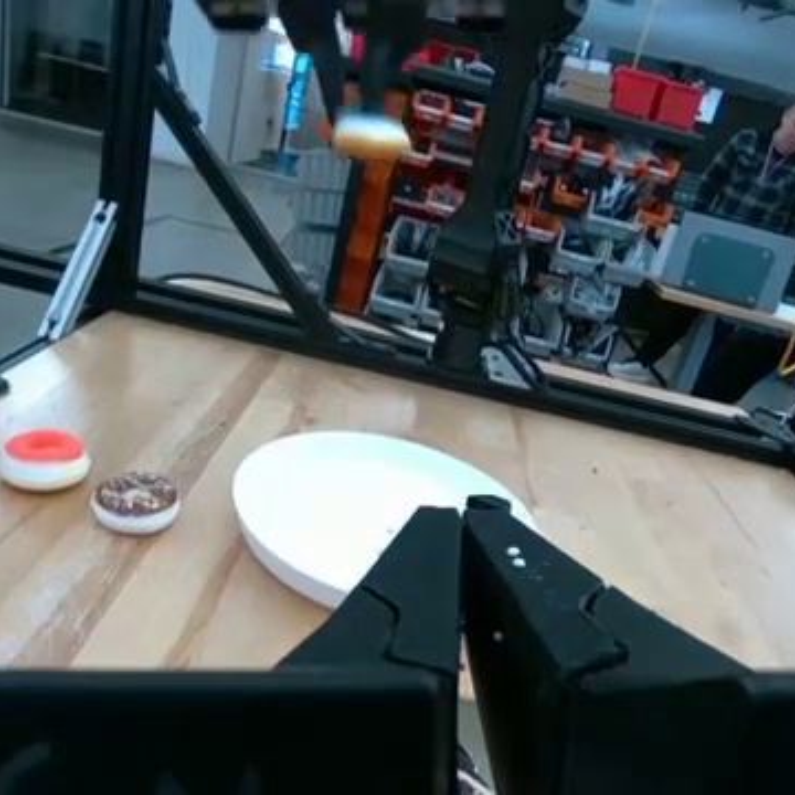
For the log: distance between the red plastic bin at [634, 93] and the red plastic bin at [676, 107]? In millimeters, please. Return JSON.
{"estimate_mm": 121}

